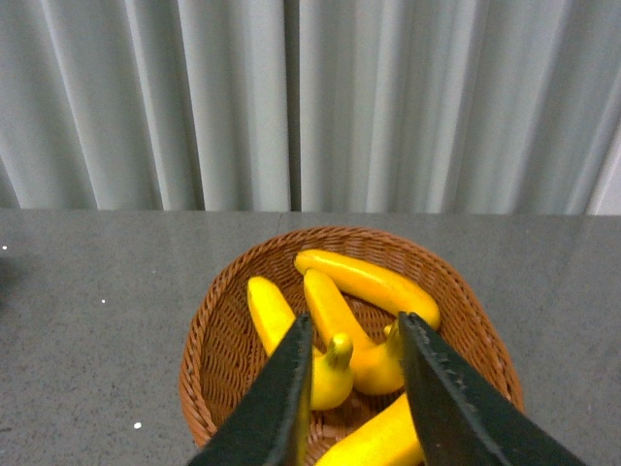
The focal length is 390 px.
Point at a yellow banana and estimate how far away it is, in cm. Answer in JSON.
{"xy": [365, 281], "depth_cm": 41.7}
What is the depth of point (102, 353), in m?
0.38
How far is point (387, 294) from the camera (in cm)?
39.9
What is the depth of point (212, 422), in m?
0.25
